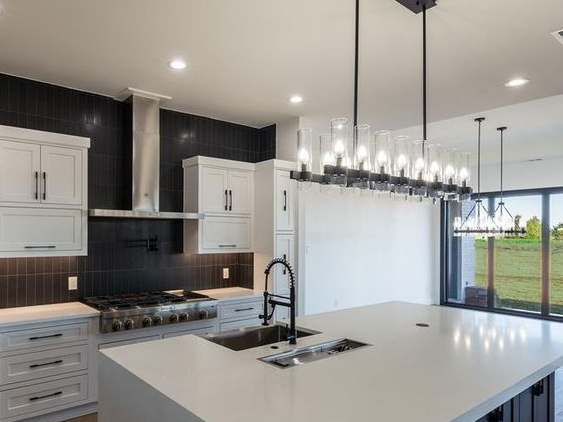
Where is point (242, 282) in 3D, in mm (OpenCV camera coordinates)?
(-485, 864, 4967)

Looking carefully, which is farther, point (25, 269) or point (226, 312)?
point (226, 312)

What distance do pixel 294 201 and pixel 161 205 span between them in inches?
58.7

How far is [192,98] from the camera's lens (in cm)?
420

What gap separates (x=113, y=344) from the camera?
11.0 feet

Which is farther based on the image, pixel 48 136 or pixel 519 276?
pixel 519 276

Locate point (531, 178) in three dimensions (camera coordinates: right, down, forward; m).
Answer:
(4.24, -0.52, 8.03)

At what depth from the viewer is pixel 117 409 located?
187 cm

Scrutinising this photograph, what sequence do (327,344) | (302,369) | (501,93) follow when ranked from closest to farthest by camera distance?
1. (302,369)
2. (327,344)
3. (501,93)

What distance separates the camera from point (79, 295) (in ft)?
12.0

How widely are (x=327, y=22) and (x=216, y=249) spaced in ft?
8.07

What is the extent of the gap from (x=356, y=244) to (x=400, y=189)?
13.6ft

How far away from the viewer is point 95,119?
3.92 metres

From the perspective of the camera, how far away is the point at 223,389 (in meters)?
1.61

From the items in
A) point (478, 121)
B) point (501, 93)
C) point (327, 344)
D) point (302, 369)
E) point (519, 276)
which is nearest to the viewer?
point (302, 369)

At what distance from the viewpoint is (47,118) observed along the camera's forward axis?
3609 mm

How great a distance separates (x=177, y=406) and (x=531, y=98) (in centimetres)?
446

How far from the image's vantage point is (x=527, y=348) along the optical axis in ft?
8.18

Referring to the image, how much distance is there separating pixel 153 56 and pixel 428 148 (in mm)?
2107

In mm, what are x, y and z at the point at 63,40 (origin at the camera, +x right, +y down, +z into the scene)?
(-1539, -1197, 2867)

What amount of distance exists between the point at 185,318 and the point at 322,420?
2.54 meters

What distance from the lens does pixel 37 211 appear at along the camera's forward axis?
3.21 meters

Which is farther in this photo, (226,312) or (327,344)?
(226,312)
